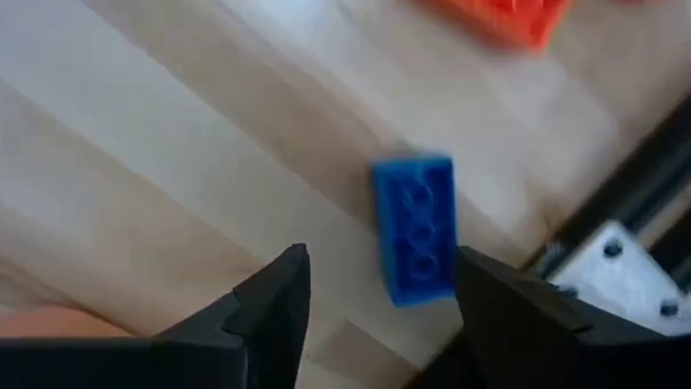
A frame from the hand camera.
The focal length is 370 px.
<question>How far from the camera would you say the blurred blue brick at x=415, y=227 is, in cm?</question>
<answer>16.4</answer>
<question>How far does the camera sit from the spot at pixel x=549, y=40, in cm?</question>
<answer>16.9</answer>
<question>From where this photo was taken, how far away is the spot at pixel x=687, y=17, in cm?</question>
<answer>17.4</answer>
